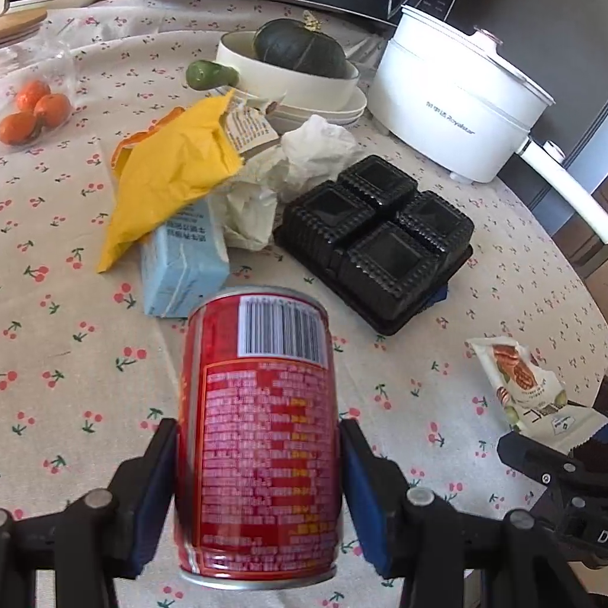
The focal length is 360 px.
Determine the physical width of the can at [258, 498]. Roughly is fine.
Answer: 2 inches.
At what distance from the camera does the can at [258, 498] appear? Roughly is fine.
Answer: 3 inches.
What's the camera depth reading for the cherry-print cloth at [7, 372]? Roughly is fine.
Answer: 7 inches.
